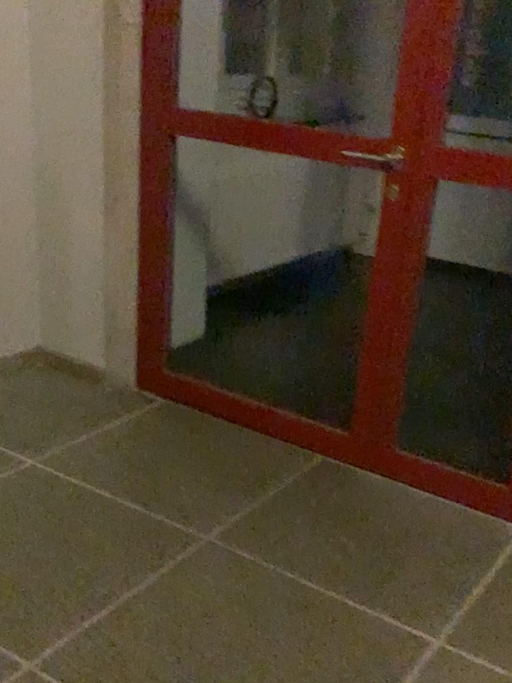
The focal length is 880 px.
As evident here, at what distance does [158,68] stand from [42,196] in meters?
0.79

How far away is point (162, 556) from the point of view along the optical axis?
96.5 inches

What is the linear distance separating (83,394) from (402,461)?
4.21 feet

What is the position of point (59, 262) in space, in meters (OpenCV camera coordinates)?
(-0.79, -0.31, 3.54)

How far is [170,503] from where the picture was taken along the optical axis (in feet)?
8.95

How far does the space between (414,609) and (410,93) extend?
1.44m

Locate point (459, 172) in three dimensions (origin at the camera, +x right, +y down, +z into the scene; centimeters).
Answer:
(58, -48, 253)

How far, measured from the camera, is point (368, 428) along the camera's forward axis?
287 cm

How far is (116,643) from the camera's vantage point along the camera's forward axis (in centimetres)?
208

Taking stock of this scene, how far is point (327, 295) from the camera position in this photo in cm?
486

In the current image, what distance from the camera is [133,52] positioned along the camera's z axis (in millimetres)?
3004

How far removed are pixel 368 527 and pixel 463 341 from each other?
186 centimetres

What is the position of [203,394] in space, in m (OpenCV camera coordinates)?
(-0.20, 0.20, 3.33)

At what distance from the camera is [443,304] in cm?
481

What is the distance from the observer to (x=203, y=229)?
4.25 m

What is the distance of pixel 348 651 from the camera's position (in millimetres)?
2106
